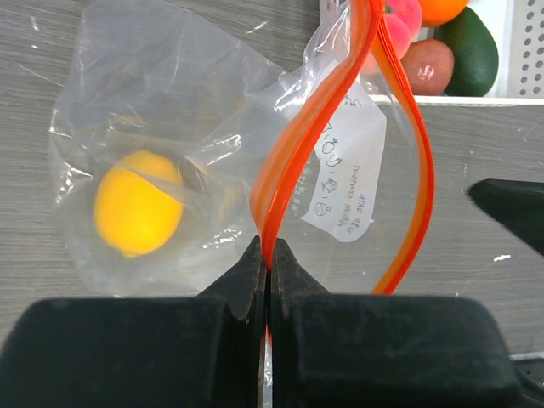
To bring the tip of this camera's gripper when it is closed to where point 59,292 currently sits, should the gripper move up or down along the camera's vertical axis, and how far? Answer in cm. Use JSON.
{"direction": "down", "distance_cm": 6.2}

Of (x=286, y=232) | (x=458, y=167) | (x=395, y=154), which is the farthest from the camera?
(x=458, y=167)

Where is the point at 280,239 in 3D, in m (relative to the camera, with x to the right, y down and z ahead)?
(0.003, 0.014, 0.141)

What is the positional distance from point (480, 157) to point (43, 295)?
0.517 meters

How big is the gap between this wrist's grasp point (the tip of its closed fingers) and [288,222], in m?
0.211

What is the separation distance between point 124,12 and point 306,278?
0.298m

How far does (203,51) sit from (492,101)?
0.949ft

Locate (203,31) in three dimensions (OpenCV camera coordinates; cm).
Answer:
(-6.3, -16.0, 30.5)

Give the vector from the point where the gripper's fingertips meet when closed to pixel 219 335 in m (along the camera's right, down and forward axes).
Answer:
(-0.004, -0.002, -0.112)

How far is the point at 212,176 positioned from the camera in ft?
1.030

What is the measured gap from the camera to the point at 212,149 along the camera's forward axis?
0.311m

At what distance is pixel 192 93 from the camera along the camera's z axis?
307 millimetres

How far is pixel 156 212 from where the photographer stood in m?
0.282

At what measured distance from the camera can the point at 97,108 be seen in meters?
0.287

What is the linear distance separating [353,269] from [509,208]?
25.2 cm

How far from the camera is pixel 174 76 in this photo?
30.2cm

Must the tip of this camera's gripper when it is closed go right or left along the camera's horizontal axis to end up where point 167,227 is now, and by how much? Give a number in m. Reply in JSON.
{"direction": "left", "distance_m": 0.089}

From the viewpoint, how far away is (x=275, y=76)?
323mm

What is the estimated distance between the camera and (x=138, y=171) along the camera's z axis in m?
0.283

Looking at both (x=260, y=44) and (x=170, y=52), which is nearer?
(x=170, y=52)

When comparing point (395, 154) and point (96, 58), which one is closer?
point (96, 58)

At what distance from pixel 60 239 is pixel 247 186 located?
173 mm

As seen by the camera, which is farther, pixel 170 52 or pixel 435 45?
pixel 435 45

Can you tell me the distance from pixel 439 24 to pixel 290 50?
0.494 ft

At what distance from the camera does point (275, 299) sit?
8.0cm

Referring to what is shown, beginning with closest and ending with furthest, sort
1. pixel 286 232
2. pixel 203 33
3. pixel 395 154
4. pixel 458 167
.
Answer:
pixel 203 33 < pixel 286 232 < pixel 395 154 < pixel 458 167

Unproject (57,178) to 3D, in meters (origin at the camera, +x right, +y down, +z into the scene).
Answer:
(-0.186, -0.024, 0.285)
